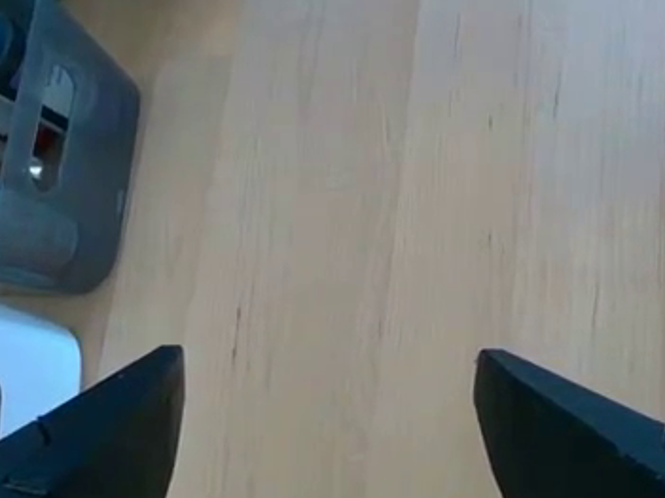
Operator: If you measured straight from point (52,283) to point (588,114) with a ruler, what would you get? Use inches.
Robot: Approximately 9.5 inches.
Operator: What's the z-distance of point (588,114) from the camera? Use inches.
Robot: Somewhere near 9.5 inches.
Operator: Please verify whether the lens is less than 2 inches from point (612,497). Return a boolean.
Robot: false
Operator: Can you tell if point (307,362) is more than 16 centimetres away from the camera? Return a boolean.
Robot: true
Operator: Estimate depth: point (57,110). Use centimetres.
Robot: Point (57,110) sits about 26.2 centimetres away.
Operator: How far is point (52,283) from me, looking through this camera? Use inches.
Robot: Roughly 10.9 inches from the viewpoint.
